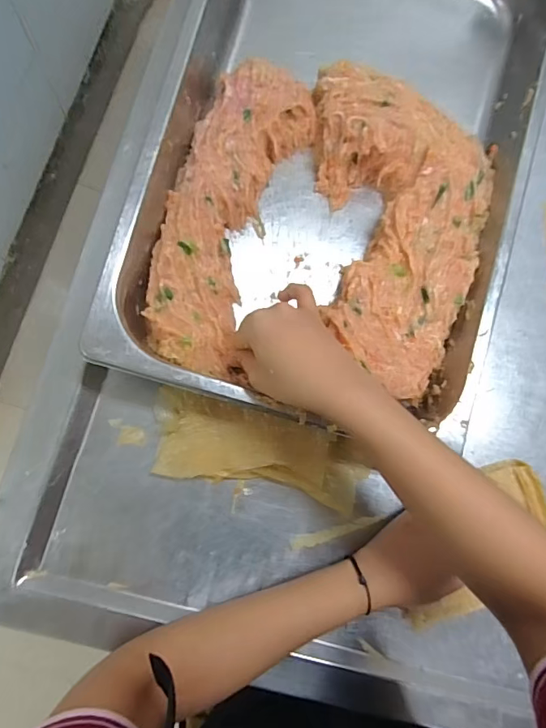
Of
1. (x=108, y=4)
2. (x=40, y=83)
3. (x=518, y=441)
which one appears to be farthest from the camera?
(x=108, y=4)

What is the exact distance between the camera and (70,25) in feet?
3.85

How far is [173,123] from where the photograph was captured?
1.357 ft

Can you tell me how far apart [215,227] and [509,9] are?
389mm

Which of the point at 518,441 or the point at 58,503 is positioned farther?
the point at 518,441

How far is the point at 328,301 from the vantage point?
460 millimetres

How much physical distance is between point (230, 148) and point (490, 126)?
271mm

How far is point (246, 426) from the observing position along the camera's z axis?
40.6 cm

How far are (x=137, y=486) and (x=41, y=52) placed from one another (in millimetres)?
1088

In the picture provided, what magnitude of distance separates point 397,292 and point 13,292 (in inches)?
43.08

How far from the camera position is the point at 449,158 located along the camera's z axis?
45.4cm

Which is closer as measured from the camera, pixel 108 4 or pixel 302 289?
pixel 302 289

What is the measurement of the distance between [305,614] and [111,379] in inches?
10.32

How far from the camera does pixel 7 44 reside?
38.66 inches

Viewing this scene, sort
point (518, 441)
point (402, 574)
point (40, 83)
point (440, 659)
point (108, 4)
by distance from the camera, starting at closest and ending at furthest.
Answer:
point (402, 574) < point (440, 659) < point (518, 441) < point (40, 83) < point (108, 4)

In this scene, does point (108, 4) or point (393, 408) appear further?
point (108, 4)

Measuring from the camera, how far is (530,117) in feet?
1.48

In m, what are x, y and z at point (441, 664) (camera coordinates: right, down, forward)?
(0.162, 0.292, 0.403)

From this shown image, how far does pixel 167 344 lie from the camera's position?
39.8 centimetres

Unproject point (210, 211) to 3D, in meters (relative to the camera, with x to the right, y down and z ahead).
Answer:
(-0.054, -0.128, 0.430)

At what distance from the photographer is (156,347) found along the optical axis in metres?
0.40

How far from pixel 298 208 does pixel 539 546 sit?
358 millimetres

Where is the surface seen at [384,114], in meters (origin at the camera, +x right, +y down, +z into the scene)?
(0.101, -0.219, 0.447)
